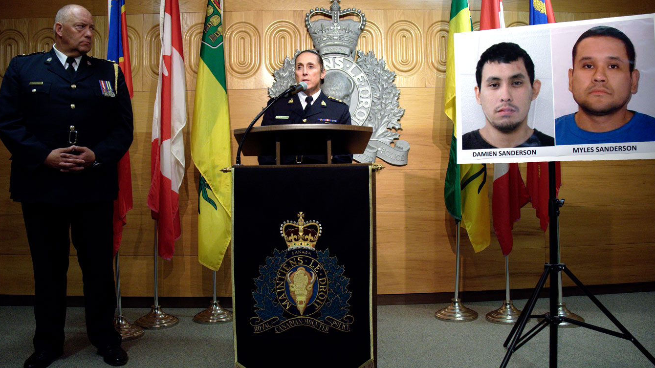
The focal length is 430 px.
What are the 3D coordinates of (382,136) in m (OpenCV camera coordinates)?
(0.42, -0.37, 3.34)

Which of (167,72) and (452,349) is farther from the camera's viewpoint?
(167,72)

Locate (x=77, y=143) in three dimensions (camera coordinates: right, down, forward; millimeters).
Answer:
(-1278, -205, 2228)

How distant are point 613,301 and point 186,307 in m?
3.32

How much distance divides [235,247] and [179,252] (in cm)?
183

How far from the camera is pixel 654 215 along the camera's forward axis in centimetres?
360

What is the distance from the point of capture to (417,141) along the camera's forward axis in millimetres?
3403

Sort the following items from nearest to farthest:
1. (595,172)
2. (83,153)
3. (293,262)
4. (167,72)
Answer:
1. (293,262)
2. (83,153)
3. (167,72)
4. (595,172)

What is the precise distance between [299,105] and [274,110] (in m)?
0.18

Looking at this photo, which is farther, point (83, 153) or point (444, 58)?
point (444, 58)

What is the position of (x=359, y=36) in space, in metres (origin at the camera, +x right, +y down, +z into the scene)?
(0.24, -1.14, 3.35)

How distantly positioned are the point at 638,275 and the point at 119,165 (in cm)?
408

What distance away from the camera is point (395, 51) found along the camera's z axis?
340 centimetres

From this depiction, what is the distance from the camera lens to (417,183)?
3.40 m

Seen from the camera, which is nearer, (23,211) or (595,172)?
(23,211)

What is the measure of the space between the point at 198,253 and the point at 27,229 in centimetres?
110

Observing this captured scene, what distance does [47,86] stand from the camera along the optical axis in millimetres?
2187

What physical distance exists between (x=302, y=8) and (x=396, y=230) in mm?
1880

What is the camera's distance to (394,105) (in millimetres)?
3358

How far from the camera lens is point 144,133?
11.1ft

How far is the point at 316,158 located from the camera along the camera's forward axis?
246cm

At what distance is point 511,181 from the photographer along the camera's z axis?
3.09 meters

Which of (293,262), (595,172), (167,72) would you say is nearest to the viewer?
(293,262)
